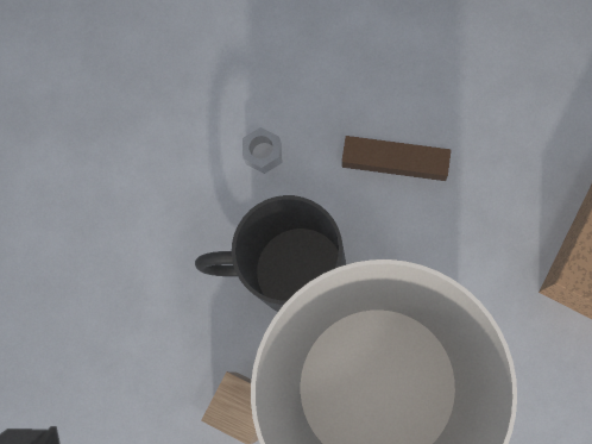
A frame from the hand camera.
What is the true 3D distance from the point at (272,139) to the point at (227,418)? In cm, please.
24.0
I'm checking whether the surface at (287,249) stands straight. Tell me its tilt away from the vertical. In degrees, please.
90
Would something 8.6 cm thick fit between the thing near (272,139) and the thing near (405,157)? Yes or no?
no
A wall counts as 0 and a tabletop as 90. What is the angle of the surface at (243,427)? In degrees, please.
90
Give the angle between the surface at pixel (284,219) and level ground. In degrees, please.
90
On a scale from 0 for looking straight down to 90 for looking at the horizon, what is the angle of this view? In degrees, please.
15
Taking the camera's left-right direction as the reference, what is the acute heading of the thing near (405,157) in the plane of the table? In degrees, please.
9
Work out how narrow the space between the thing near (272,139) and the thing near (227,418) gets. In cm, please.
17.7
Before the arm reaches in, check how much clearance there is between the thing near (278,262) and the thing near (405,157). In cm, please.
6.0
